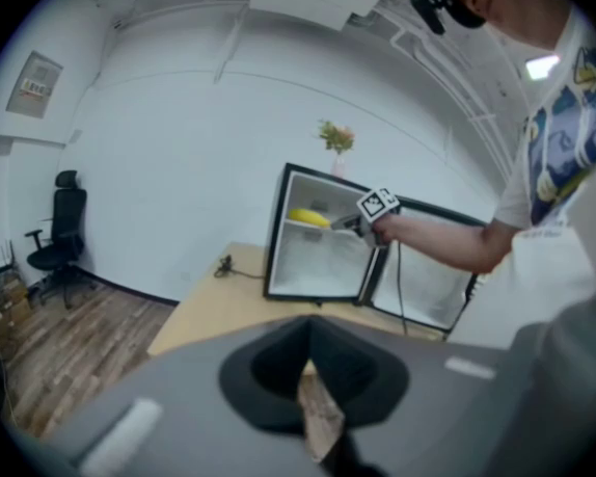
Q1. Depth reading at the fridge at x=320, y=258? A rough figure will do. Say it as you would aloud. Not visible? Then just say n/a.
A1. Seven hundred seventy millimetres.

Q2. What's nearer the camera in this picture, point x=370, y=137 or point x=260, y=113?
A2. Point x=260, y=113.

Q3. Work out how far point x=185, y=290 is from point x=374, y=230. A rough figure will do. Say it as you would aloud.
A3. One thousand five hundred eighty-eight millimetres.

